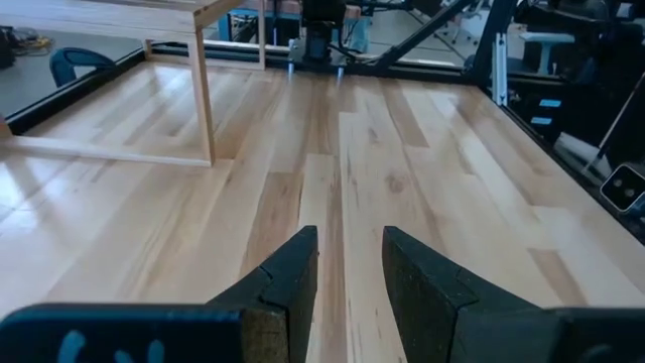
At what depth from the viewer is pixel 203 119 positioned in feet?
1.169

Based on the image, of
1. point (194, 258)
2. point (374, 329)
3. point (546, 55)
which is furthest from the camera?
point (546, 55)

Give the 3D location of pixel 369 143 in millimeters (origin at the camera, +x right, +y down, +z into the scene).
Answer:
(64, -59, 472)

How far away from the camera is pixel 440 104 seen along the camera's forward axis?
625 millimetres

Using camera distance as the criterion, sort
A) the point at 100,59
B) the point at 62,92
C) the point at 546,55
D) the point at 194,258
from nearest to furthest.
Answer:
the point at 194,258, the point at 62,92, the point at 100,59, the point at 546,55

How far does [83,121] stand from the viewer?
17.95 inches

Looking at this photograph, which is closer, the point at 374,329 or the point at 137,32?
the point at 374,329

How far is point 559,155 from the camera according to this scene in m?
0.484

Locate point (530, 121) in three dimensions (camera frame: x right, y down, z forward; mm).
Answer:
(493, -151, 775)

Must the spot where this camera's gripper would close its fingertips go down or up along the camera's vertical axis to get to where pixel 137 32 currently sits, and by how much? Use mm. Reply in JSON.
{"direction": "up", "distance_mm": 161}

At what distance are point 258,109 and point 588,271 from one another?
47.5 centimetres

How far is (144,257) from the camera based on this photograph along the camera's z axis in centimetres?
27.7

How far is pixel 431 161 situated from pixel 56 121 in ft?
1.713

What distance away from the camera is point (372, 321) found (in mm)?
245

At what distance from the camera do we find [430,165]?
43.6cm

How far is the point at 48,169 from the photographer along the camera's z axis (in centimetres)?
36.0

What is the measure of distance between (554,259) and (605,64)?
624 millimetres

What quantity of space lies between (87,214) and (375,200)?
29.1 cm

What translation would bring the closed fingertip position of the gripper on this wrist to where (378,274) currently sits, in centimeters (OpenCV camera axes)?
(3.6, 5.9, 17.2)

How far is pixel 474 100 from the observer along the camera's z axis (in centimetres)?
66.2

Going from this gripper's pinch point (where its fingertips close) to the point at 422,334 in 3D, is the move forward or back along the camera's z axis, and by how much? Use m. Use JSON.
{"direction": "back", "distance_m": 0.036}

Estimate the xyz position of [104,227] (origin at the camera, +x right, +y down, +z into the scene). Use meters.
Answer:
(-0.205, 0.040, 0.300)

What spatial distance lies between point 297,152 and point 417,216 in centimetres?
17.7

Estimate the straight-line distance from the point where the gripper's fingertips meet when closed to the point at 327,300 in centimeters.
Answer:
16.4

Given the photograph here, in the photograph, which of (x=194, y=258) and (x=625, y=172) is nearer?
(x=194, y=258)

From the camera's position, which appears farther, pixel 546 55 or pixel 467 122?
pixel 546 55

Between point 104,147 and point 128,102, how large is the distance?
0.509ft
